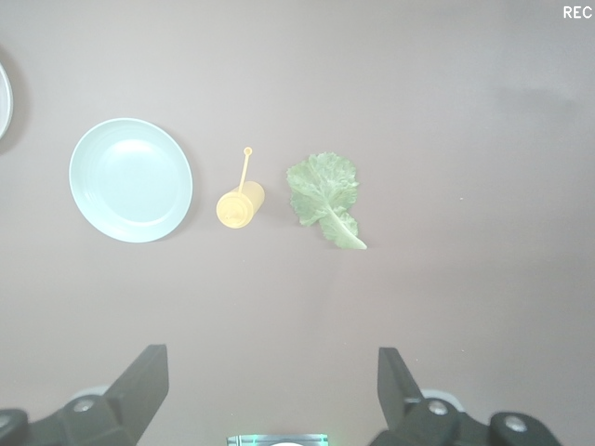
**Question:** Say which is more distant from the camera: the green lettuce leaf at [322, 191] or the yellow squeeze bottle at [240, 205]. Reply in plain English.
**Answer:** The more distant is the green lettuce leaf.

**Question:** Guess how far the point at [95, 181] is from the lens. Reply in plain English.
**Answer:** Approximately 589 mm.

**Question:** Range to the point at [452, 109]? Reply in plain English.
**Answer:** The depth is 567 mm.

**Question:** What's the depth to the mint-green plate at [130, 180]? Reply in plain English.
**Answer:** I'd say 592 mm.

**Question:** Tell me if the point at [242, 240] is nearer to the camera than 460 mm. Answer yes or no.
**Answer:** no

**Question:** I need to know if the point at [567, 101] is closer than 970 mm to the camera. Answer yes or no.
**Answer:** yes

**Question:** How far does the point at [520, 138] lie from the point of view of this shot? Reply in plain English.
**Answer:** 575 mm or so.

